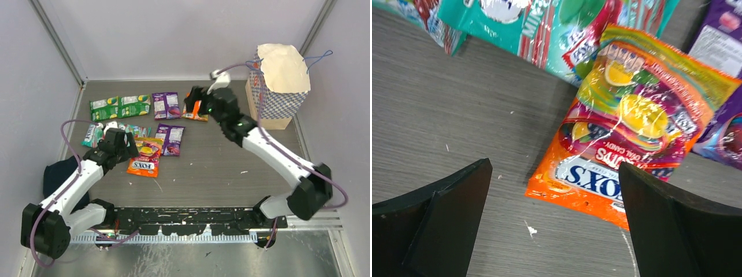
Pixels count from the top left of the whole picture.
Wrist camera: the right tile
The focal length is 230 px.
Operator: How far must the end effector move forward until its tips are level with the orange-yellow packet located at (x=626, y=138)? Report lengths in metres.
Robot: 0.051
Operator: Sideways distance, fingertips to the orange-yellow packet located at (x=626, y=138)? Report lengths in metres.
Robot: right by 0.066
